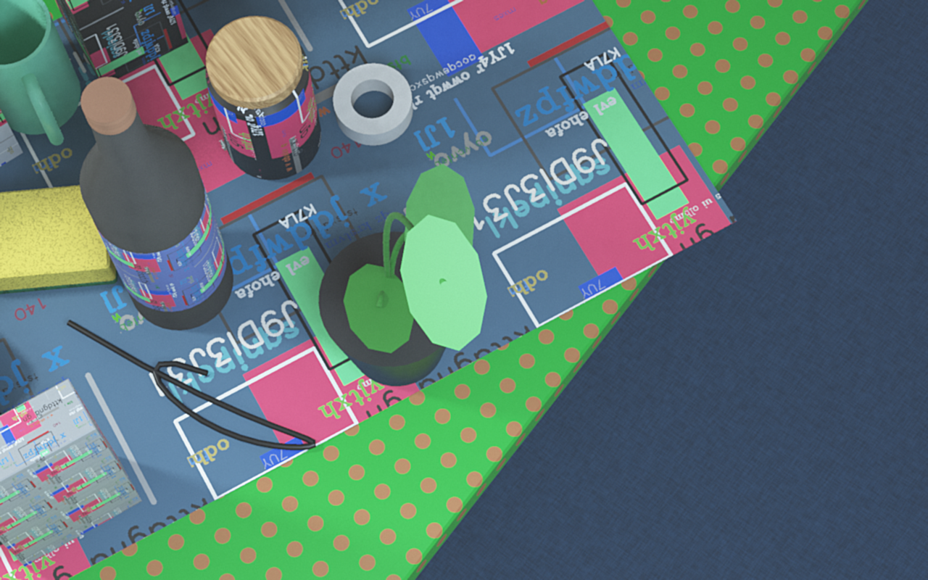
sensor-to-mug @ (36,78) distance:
4.9 feet.
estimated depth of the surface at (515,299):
5.0 feet.
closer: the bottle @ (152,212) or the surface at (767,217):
The bottle @ (152,212).
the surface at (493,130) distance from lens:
5.1 feet.
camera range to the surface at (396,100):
5.1 feet.
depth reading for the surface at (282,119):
4.8 feet.
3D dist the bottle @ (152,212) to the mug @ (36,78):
0.7 feet.
